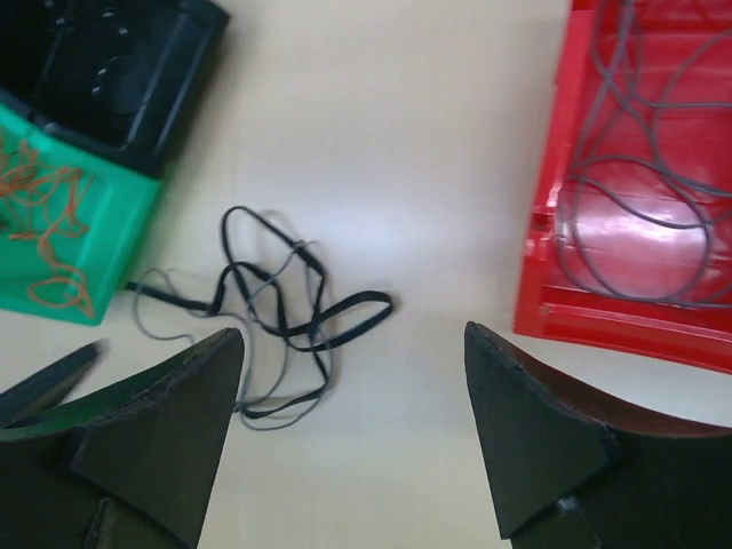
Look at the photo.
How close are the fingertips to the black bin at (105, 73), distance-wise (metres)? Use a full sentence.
The gap between the jaw tips and the black bin at (105, 73) is about 0.318 m.
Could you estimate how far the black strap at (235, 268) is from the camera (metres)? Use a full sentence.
The depth at the black strap at (235, 268) is 0.322 m.
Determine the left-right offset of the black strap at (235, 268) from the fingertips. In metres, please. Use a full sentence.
For the fingers to line up with the black strap at (235, 268), the hand should shift 0.089 m to the left.
